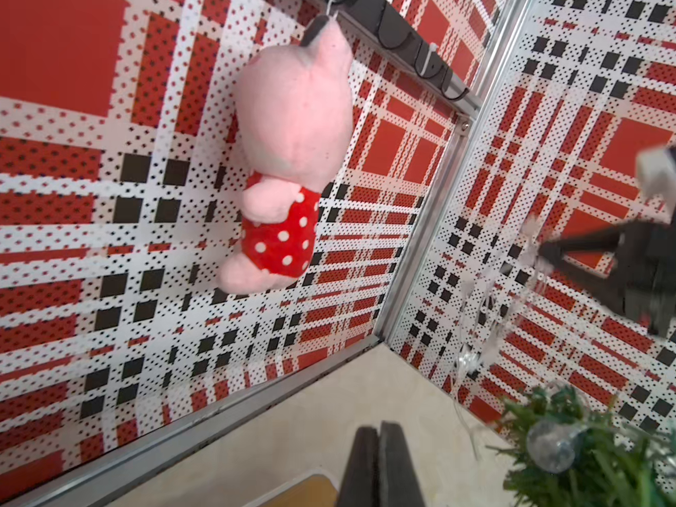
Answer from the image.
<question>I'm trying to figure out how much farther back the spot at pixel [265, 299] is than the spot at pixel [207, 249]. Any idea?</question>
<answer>About 11.2 centimetres.</answer>
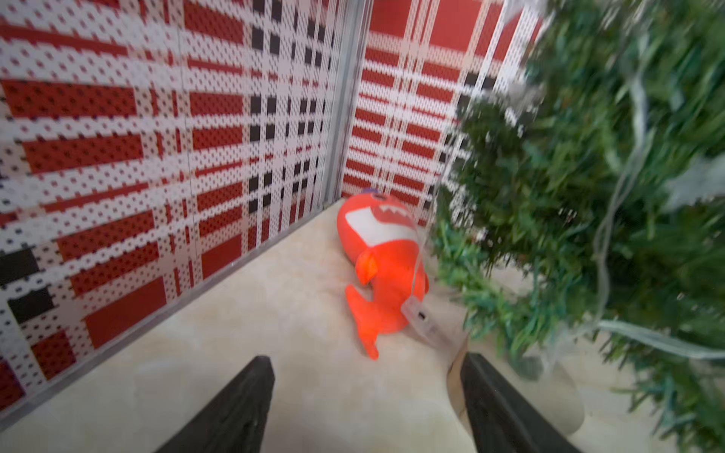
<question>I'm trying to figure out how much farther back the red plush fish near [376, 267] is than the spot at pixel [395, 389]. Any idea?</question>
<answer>About 7.0 centimetres.</answer>
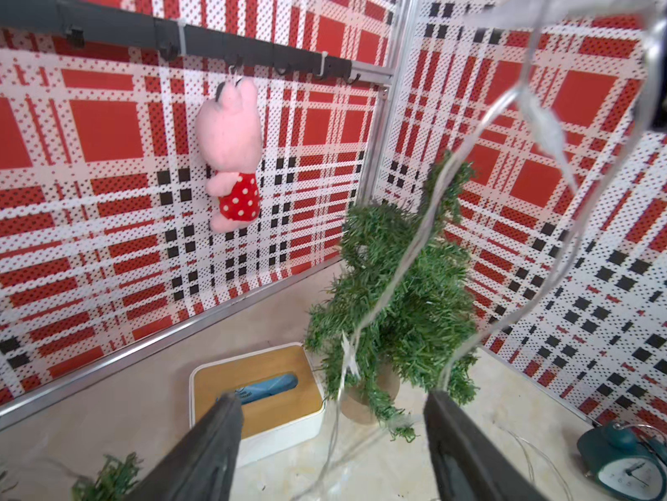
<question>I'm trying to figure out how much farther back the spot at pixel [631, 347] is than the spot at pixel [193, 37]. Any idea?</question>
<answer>About 18.0 centimetres.</answer>
